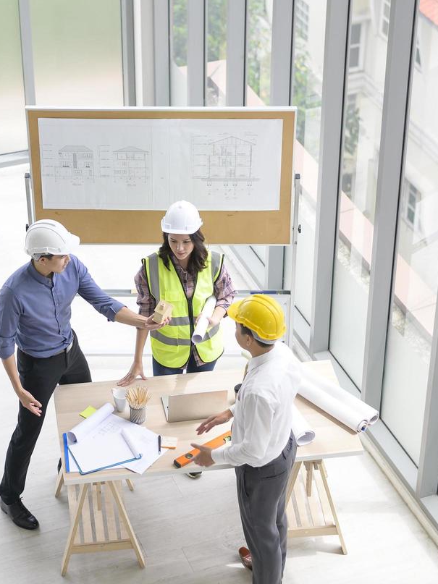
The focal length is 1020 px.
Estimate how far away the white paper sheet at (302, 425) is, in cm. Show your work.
Edges: (293, 408), (315, 438)
True span ≈ 16.6 cm
Span in the image = sqrt((315 - 293)^2 + (438 - 408)^2) = 37 px
Depth = focal length * true span / span in the image = 1020 * 16.6 / 37 = 457.6 cm
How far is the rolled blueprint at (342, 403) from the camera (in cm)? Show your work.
Edges: (300, 373), (375, 423)
True span ≈ 42.6 cm
Span in the image = sqrt((375 - 300)^2 + (423 - 373)^2) = 90 px
Depth = focal length * true span / span in the image = 1020 * 42.6 / 90 = 482.8 cm
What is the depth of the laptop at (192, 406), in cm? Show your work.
Edges: (163, 409), (230, 403)
True span ≈ 31.5 cm
Span in the image = sqrt((230 - 163)^2 + (409 - 403)^2) = 67 px
Depth = focal length * true span / span in the image = 1020 * 31.5 / 67 = 479.6 cm
